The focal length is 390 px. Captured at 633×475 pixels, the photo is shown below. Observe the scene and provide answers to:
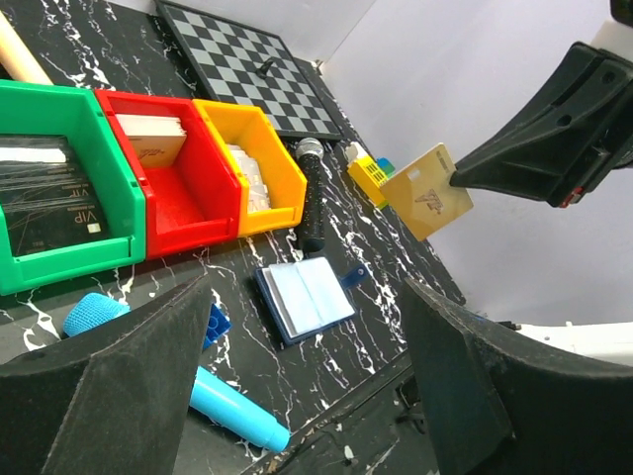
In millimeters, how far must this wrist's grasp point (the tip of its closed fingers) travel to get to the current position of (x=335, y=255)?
484

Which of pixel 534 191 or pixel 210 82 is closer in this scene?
pixel 534 191

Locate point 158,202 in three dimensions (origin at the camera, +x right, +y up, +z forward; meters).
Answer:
(-0.183, 0.047, 0.469)

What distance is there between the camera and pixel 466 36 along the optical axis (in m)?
0.786

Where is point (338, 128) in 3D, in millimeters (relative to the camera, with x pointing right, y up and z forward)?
(64, 245, 843)

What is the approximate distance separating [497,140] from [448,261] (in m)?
0.610

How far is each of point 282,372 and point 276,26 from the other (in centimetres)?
76.9

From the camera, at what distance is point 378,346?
57.8 cm

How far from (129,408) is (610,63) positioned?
1.048 feet

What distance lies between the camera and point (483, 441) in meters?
0.079

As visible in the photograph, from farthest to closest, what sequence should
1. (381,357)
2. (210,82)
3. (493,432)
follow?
(210,82), (381,357), (493,432)

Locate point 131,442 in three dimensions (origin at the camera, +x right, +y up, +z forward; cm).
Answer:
(-3.9, -4.4, 8.3)

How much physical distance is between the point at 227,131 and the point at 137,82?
0.492ft

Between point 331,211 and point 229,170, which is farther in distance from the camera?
point 331,211

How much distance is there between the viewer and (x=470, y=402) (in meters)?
0.086

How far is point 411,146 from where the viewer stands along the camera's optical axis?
2.889ft

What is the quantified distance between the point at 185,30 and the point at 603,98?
0.655 meters

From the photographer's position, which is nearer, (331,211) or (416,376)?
(416,376)

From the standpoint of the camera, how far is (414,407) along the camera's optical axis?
1.813ft

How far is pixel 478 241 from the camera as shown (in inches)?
31.81

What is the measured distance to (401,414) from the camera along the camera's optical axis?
53.5 centimetres

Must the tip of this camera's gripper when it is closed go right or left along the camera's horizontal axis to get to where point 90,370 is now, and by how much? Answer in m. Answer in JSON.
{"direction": "left", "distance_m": 0.037}

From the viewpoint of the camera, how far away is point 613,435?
50mm

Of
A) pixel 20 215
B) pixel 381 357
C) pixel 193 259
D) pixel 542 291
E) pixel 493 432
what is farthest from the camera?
pixel 542 291

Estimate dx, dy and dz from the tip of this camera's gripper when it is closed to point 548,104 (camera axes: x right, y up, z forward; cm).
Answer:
(17.1, 11.4, 12.1)

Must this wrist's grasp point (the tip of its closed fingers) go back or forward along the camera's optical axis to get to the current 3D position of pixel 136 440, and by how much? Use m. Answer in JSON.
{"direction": "back", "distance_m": 0.063}

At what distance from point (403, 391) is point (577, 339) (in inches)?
9.22
